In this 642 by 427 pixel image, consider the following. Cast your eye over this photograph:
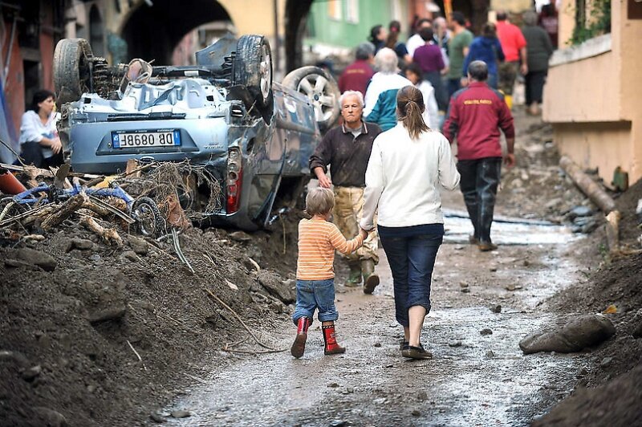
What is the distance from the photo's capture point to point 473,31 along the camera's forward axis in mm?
57313

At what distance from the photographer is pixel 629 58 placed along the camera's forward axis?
21.4 metres

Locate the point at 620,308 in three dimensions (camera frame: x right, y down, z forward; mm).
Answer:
(2219, 704, 12742)

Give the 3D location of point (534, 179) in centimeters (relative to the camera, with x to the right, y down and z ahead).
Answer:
(356, -57, 2868)

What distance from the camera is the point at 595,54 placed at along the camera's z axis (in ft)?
77.7

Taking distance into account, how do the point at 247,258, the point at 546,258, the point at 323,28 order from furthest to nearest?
the point at 323,28 → the point at 546,258 → the point at 247,258

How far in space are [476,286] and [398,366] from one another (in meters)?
5.52

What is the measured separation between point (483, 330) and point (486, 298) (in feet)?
8.73

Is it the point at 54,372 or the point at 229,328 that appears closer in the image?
the point at 54,372

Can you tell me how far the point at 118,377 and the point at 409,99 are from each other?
3.11 meters

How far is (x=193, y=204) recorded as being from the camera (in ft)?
50.8

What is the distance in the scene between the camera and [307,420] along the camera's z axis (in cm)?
919

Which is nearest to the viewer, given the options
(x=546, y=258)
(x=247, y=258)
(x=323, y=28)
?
(x=247, y=258)

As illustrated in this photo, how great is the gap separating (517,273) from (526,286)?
1197 millimetres

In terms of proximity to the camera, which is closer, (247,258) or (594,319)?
(594,319)

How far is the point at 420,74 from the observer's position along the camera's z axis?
2374cm

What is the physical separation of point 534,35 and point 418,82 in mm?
10450

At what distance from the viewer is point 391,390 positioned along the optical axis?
10073 mm

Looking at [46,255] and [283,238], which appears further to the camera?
[283,238]

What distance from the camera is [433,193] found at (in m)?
11.6

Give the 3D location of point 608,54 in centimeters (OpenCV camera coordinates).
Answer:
(375, -208, 2246)

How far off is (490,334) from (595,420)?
199 inches

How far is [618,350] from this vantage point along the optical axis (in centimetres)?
1066
